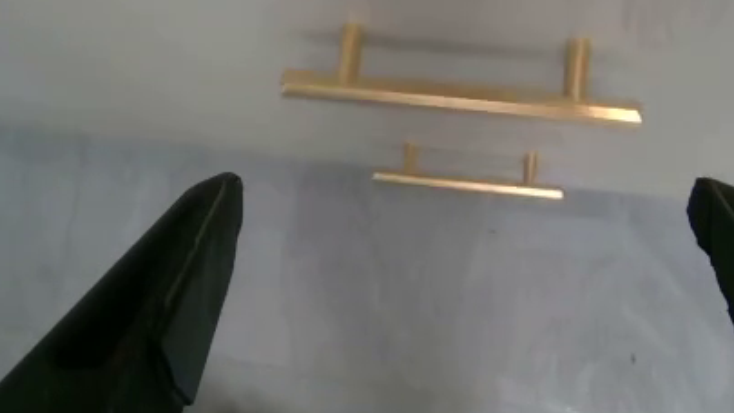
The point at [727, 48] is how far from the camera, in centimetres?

~22.3cm.

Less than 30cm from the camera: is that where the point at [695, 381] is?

No.

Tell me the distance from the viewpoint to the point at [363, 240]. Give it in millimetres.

~677mm.

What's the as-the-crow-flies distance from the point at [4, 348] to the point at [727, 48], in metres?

~0.810m.

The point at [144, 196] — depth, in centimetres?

~74.6cm.

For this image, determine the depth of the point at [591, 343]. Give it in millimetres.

~618mm.

